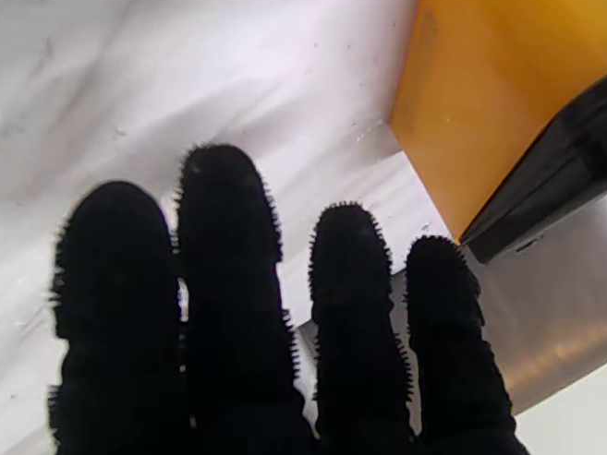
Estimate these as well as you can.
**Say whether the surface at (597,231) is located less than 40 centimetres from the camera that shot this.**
Nope

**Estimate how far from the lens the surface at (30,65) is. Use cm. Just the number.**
12.0

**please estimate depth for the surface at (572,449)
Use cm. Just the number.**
43.4

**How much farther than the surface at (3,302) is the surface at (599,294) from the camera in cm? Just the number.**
29.2

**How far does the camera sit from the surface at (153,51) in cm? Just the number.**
13.2

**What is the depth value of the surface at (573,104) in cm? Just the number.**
11.7

